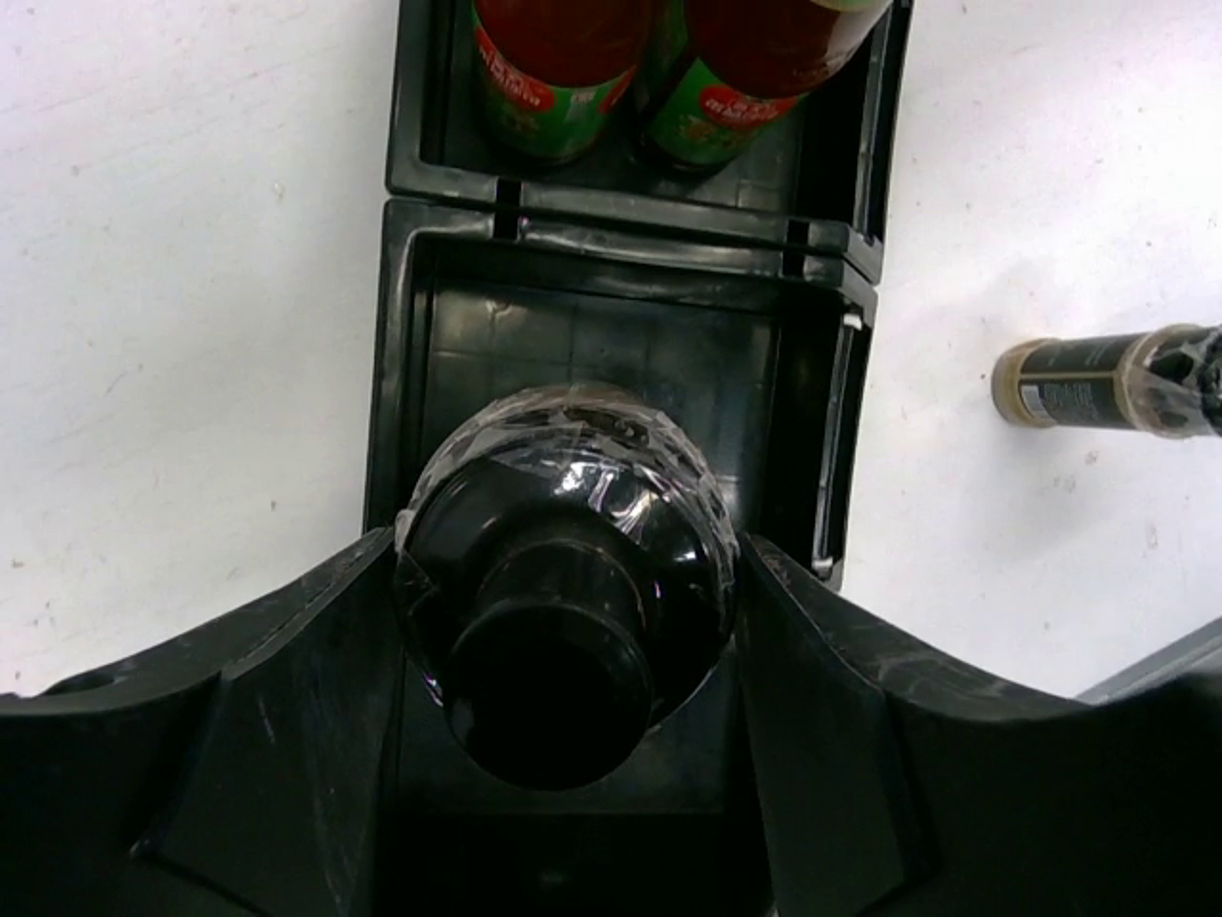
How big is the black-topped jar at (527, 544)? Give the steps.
True size ≈ 5.9 cm
Edge pixels: (435, 452), (682, 699)
Apparent size = √((682 − 435)² + (699 − 452)²) = 349 px
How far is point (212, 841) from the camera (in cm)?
7.3
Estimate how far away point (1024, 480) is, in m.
0.342
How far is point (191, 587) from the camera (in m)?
0.289
